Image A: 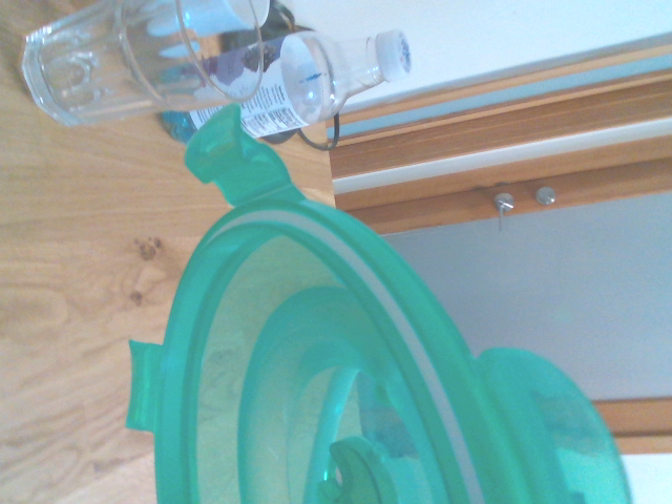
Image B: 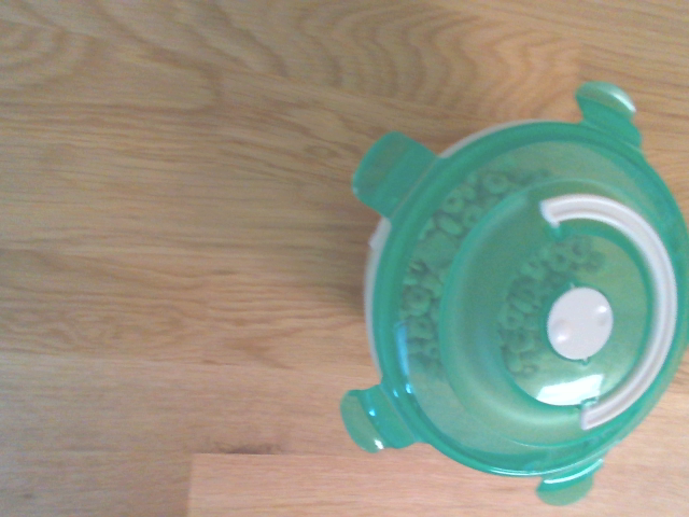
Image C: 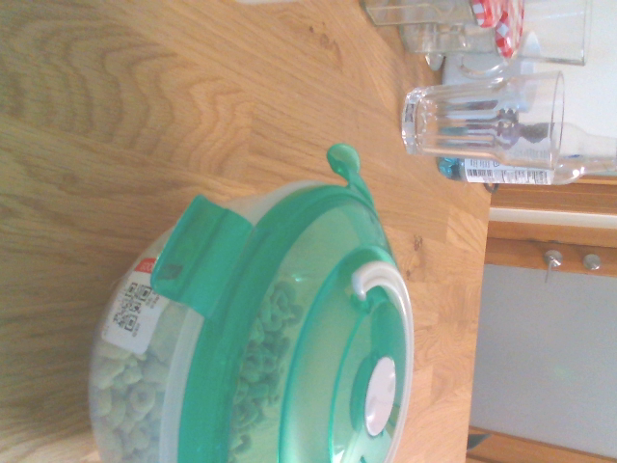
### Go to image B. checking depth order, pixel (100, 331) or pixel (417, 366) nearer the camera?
Pixel (417, 366)

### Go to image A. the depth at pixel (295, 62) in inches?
Around 17.9 inches

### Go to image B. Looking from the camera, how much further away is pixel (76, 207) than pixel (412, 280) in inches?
Around 2.5 inches

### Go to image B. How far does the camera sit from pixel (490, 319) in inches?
Around 9.7 inches

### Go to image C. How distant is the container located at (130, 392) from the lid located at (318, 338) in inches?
Around 2.6 inches

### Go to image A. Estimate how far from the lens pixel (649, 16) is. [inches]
Around 33.6 inches

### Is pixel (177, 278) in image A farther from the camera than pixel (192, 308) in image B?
Yes

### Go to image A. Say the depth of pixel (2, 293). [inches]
Around 14.7 inches

